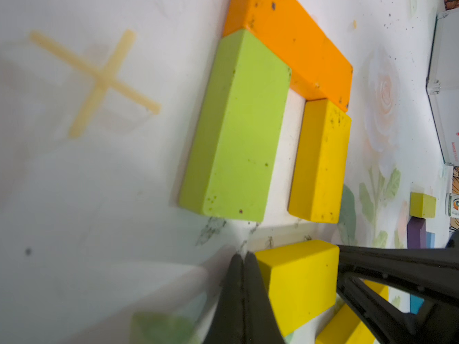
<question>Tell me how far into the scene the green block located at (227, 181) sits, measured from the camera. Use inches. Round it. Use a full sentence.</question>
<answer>Relative to the camera, the green block located at (227, 181) sits at a depth of 3 in.</answer>
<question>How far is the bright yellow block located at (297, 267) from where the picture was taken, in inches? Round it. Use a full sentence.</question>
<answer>The bright yellow block located at (297, 267) has a depth from the camera of 4 in.</answer>
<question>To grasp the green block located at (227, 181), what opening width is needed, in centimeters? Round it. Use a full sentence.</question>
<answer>The true width of the green block located at (227, 181) is 3 cm.</answer>
